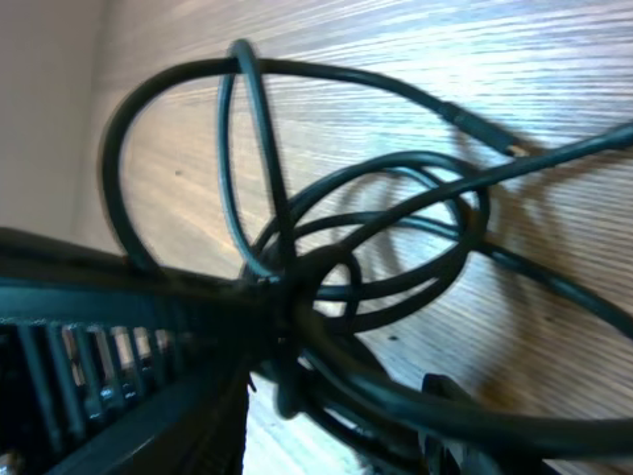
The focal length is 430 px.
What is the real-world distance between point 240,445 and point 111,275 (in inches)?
1.92

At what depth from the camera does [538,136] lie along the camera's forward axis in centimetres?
14.4

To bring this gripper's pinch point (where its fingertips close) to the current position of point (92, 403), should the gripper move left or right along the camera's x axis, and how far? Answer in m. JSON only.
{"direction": "left", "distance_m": 0.053}

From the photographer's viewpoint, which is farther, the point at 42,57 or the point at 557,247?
the point at 42,57

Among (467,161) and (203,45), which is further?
(203,45)

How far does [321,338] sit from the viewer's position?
10.1cm

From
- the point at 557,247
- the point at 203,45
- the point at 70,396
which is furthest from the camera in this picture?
the point at 203,45

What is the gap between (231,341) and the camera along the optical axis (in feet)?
0.353

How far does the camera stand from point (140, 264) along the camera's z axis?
0.109m

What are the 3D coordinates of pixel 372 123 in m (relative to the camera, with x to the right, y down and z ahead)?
(0.027, -0.055, 0.206)

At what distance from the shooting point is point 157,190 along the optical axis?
1.382 ft

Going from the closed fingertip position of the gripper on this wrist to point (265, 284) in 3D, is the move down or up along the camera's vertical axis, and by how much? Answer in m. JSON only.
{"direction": "up", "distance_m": 0.022}

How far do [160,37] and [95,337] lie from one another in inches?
17.07

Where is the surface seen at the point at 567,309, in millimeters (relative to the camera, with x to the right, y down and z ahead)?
(82, 23, 134)

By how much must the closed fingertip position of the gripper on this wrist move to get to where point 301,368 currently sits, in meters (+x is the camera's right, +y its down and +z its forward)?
(-0.009, 0.001, 0.021)

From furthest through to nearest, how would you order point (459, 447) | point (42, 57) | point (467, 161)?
point (42, 57), point (467, 161), point (459, 447)

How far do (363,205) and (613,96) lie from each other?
0.110 m

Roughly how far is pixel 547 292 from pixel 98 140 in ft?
2.057

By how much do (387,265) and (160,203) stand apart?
0.287 meters

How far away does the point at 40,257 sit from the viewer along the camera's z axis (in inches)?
4.14

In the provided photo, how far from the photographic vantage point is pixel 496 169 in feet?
0.471

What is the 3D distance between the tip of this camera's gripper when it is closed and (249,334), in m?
0.028

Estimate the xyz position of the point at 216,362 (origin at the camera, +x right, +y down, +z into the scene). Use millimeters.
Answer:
(-24, 31, 107)

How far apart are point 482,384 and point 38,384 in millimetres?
137

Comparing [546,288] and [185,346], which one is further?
[546,288]

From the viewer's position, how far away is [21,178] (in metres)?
0.647

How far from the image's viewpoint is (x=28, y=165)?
0.648m
